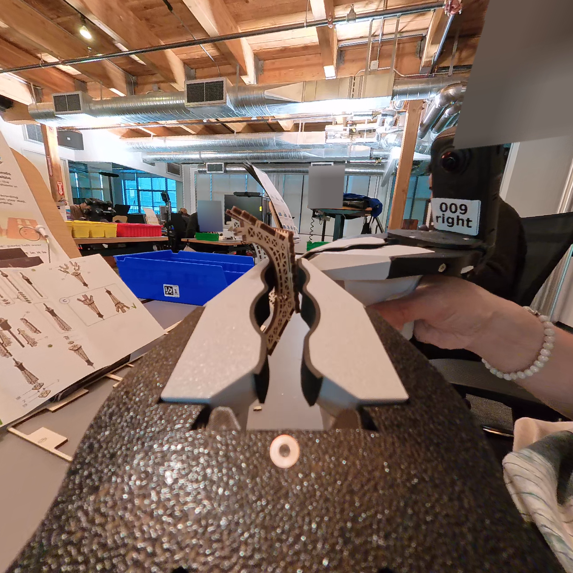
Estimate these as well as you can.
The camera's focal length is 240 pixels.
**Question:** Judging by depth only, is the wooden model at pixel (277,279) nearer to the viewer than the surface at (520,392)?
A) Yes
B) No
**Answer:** A)

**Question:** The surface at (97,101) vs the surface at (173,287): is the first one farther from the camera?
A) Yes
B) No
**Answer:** A)

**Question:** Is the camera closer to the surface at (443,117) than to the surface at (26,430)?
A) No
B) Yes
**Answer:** A)

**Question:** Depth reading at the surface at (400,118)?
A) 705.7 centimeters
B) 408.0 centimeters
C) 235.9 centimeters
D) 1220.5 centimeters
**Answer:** B)

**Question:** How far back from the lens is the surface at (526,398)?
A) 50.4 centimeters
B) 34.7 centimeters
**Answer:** B)

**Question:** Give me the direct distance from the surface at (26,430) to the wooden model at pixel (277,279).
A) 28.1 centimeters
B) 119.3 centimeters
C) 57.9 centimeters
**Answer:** A)

